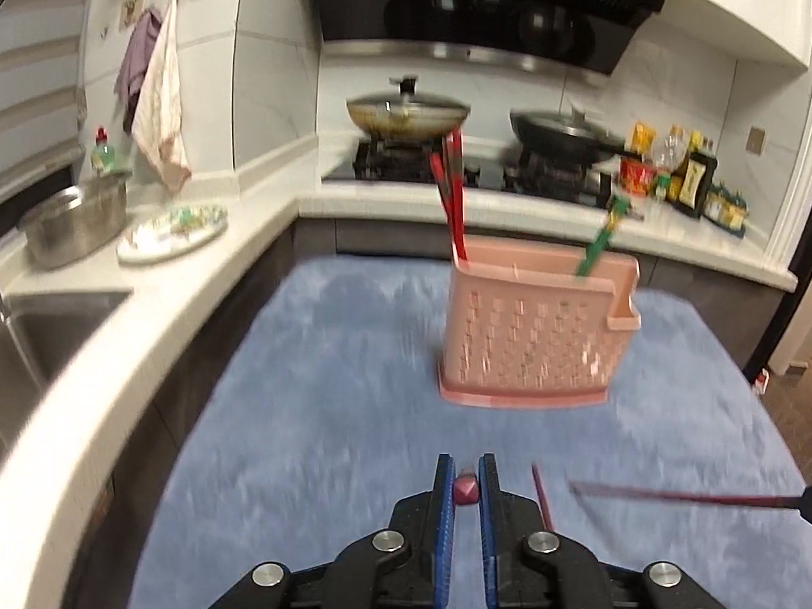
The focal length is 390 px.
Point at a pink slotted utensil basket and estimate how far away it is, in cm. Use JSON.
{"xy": [534, 335], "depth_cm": 34.1}
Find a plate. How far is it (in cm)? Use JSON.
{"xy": [165, 237], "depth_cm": 47.6}
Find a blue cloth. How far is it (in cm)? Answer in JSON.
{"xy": [324, 422], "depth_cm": 34.8}
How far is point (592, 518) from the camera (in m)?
0.305
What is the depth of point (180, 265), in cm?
42.1
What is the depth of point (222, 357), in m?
0.476
